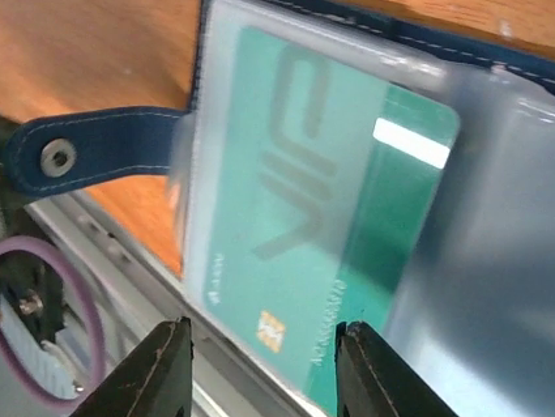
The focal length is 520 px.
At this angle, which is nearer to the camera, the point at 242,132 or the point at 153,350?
the point at 153,350

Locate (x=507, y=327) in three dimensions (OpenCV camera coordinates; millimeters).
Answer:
(41, 21, 94)

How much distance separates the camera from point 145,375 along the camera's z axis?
7.3cm

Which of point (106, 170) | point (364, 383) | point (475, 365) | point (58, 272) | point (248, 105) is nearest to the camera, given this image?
point (364, 383)

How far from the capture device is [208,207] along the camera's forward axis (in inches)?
5.65

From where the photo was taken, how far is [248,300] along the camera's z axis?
0.464 feet

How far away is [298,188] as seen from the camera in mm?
116

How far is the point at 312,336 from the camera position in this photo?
127 mm

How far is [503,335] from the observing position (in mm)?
95

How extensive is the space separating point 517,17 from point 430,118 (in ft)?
0.074

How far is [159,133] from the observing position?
0.153 metres

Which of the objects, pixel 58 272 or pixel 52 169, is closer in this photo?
pixel 52 169

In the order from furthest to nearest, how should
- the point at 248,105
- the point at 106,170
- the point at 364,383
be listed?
1. the point at 106,170
2. the point at 248,105
3. the point at 364,383

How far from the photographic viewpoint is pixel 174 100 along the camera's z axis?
161mm

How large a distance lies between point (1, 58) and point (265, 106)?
19.9cm

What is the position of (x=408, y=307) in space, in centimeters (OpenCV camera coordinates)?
(2.7, 2.0, 10.9)

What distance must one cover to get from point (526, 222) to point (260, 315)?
0.245 feet

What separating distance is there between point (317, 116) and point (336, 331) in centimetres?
4.9

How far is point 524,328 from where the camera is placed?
91mm

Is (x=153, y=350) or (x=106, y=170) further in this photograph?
(x=106, y=170)

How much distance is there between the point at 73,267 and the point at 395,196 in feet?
0.632

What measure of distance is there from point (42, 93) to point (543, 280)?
0.712ft

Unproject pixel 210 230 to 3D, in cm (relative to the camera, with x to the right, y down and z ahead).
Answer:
(-1.9, 0.6, 14.6)
